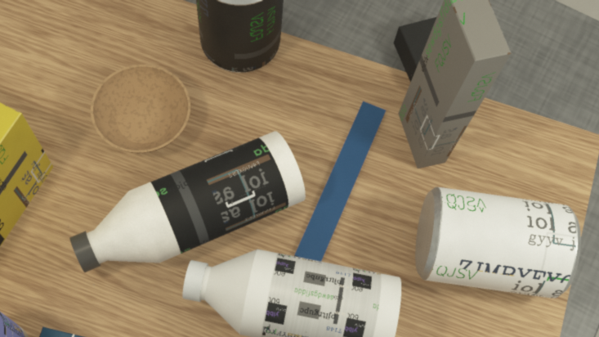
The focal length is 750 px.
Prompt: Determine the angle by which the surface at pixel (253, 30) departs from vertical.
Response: 0 degrees.

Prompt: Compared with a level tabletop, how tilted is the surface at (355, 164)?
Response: 0 degrees.

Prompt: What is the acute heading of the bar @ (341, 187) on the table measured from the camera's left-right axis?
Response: 67 degrees.

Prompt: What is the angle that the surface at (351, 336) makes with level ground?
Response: 46 degrees.

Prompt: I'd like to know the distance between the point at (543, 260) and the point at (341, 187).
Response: 17.3 cm.

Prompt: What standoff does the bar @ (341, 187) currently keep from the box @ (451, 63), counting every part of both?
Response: 1.1 cm.

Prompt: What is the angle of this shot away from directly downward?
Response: 24 degrees.

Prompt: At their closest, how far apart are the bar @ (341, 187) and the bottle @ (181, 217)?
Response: 1.6 cm.

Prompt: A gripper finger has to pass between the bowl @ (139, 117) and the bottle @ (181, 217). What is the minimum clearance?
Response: 2.9 cm.

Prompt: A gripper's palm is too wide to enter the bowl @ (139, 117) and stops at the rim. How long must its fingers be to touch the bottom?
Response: 2.2 cm.

